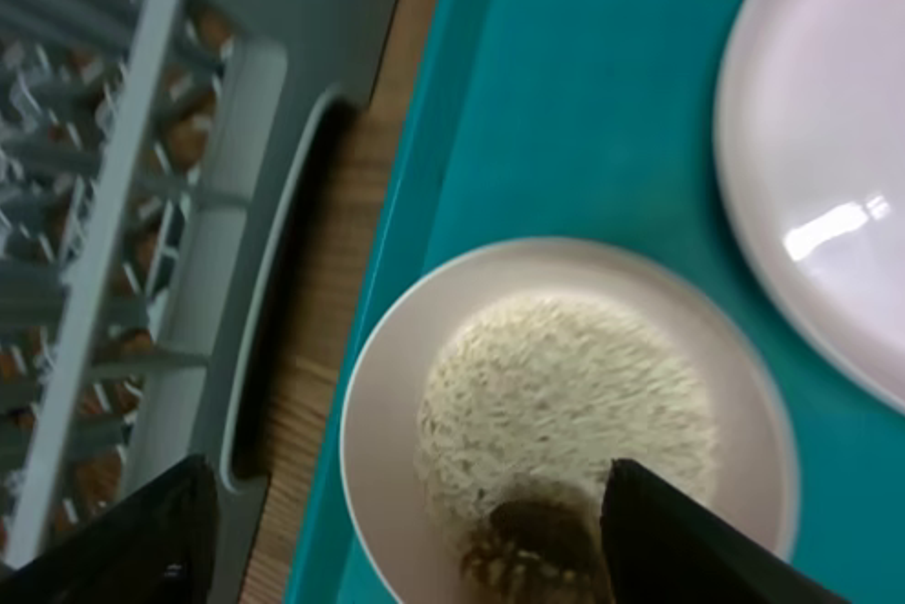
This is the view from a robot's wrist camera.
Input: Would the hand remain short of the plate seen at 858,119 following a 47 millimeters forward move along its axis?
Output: Yes.
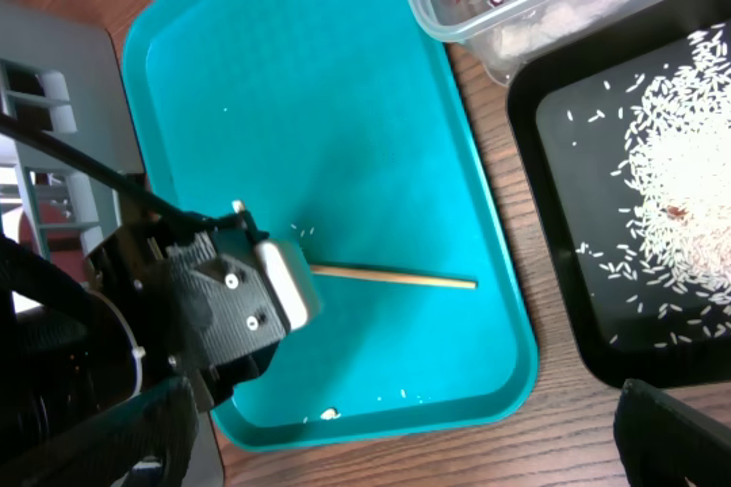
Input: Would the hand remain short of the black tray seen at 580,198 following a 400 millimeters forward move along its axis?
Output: No.
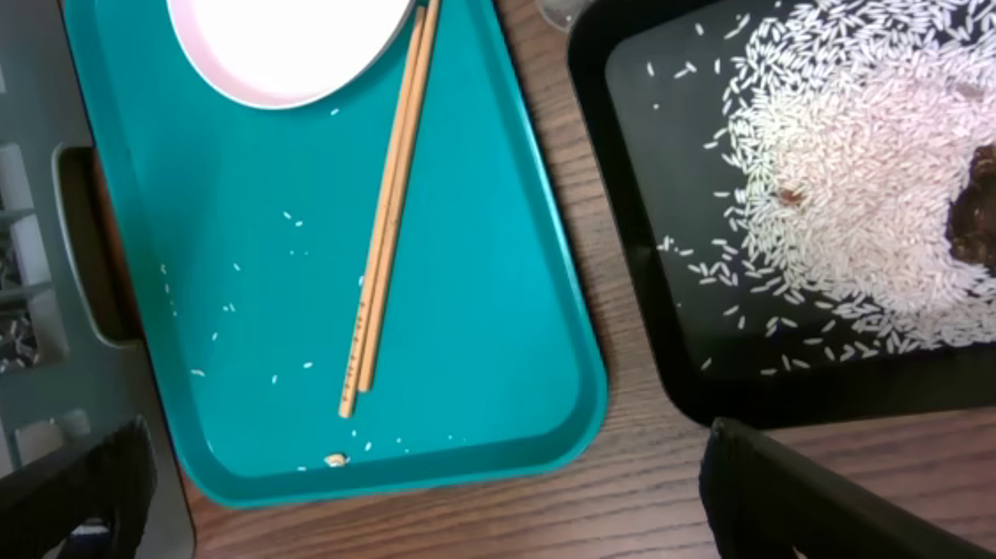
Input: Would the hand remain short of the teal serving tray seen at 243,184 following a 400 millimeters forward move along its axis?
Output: No.
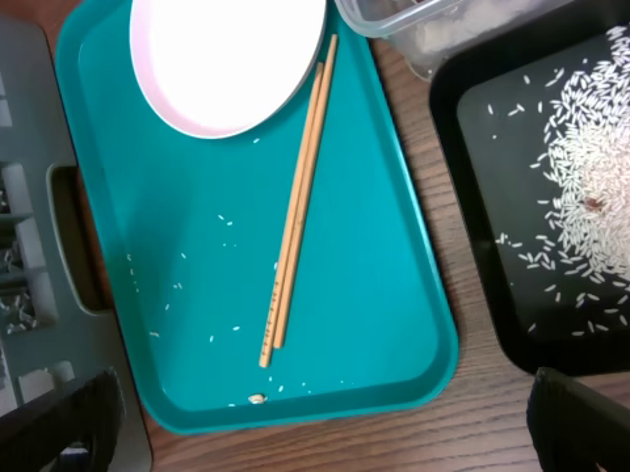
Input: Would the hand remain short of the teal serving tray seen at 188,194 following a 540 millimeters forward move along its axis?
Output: No.
